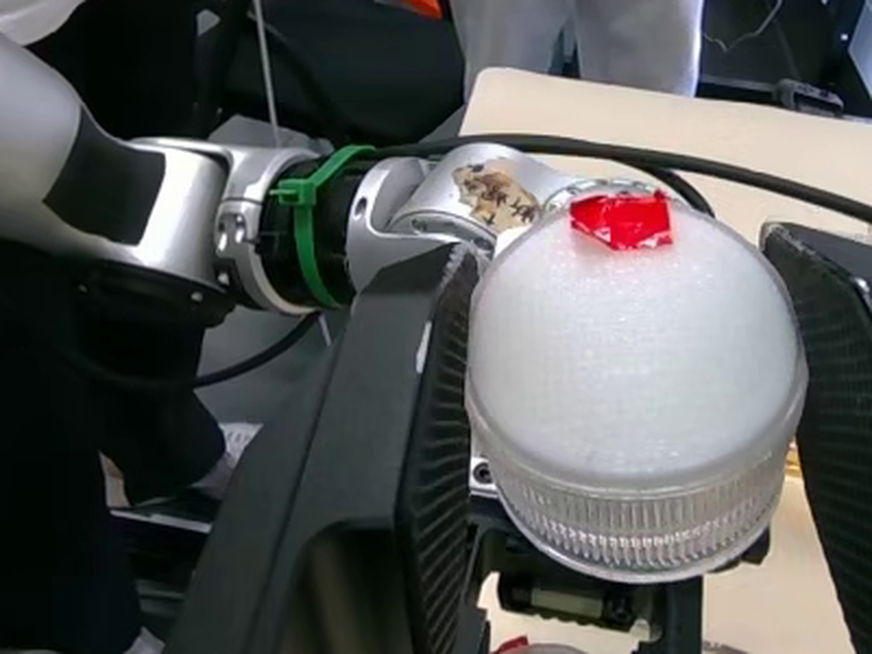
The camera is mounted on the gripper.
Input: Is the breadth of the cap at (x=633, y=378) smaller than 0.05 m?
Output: yes
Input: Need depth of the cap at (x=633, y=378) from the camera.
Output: approximately 82 mm
